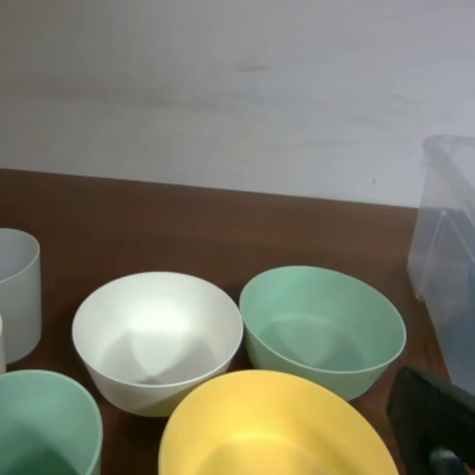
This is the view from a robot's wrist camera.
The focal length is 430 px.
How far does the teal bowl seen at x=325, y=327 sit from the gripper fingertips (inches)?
11.7 inches
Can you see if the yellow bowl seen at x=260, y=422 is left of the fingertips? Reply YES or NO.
NO
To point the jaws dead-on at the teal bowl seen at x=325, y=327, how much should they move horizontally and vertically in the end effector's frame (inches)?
4.5 inches to the right, 6.2 inches down
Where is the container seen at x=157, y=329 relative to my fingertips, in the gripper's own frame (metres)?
0.027 metres to the left, 0.151 metres down, 0.214 metres forward
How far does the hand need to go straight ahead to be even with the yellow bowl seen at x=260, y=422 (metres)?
0.118 metres
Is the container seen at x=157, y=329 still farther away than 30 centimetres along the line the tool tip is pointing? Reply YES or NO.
NO
